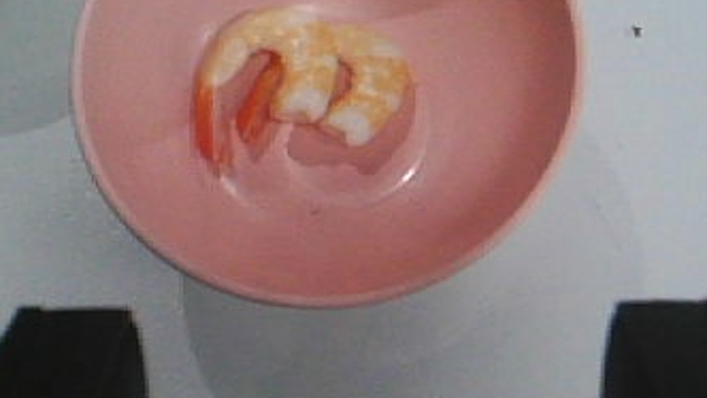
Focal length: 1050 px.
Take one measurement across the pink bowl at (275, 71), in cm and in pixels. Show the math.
Physical span ~ 13.3 cm
Opposite edges: (73, 71), (582, 71)
Span in the image = 582 - 73 = 509 px
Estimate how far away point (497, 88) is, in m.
0.304
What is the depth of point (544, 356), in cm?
30.0
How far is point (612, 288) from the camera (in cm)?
30.6
